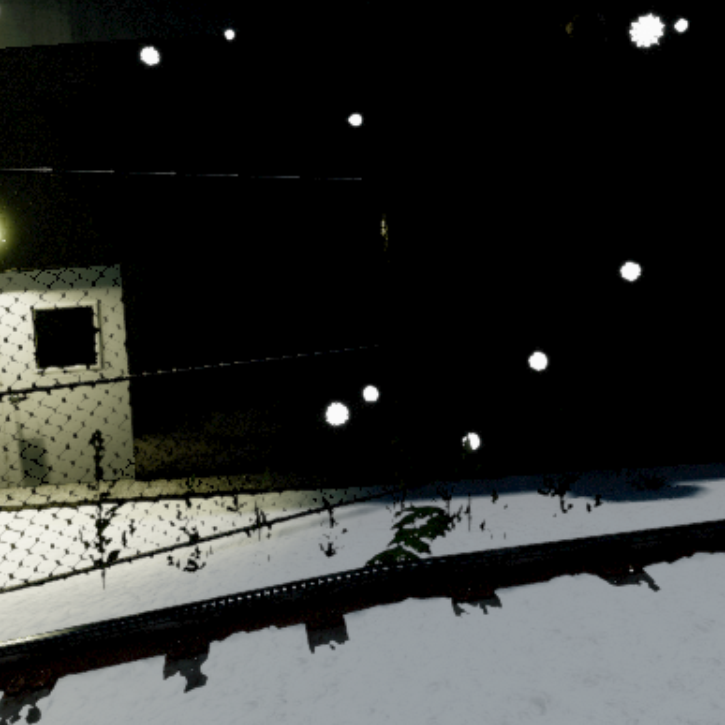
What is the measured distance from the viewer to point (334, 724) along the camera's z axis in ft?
8.85

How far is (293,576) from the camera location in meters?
4.00

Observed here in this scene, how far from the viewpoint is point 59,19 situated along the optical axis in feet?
21.5

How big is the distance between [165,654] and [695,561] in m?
3.06

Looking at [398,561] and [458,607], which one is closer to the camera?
[458,607]

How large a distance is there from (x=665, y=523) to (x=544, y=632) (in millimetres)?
1658

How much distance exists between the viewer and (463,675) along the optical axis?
2.92 m

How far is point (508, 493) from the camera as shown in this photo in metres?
5.91

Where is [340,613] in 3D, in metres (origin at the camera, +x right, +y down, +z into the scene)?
(-0.10, 1.34, 3.45)

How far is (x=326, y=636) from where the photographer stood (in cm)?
331

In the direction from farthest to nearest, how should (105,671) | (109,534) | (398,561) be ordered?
(109,534) → (398,561) → (105,671)

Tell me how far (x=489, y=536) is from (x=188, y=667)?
2127mm

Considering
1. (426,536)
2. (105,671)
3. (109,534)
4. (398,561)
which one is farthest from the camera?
(109,534)

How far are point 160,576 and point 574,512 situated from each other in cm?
303

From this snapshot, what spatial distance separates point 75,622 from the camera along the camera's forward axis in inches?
147

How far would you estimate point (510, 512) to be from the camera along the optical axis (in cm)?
490

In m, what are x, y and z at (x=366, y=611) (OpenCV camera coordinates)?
(0.04, 1.36, 3.52)

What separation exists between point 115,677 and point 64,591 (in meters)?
1.38

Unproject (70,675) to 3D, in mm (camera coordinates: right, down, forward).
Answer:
(-1414, 1503, 3228)

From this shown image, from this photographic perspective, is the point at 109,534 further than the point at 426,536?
Yes

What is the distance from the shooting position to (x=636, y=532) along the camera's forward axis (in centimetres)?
377

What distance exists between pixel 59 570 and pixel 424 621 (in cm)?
326
